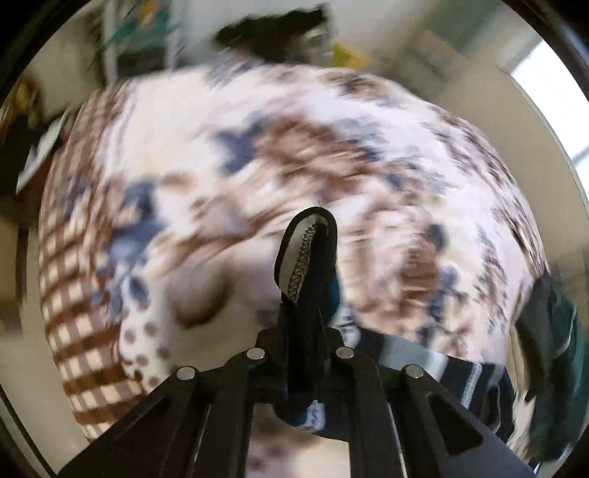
- What's the range from the camera to the point at [411, 111]? I need it in cm.
- About 46.1 centimetres
- Range to the point at [302, 336]? I need it in cm.
- About 9.0 centimetres
- Find the distance between the point at [264, 318] and the point at [302, 336]. I need it in cm.
- About 8.3 centimetres
